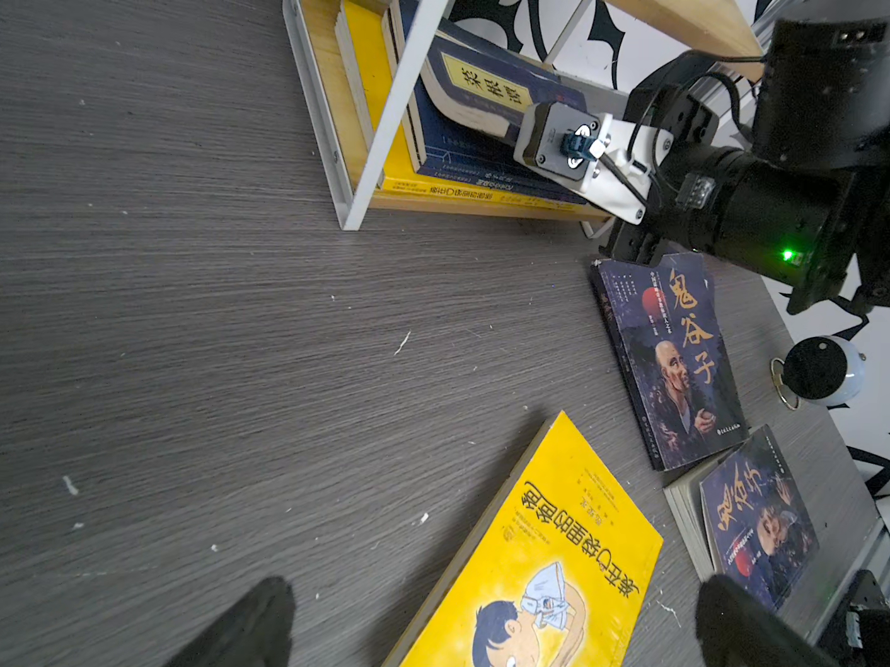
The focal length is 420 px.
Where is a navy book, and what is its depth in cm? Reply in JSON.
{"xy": [756, 518], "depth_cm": 44.3}
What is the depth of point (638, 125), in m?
0.257
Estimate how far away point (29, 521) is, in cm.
18.6
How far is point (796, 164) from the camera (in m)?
0.198
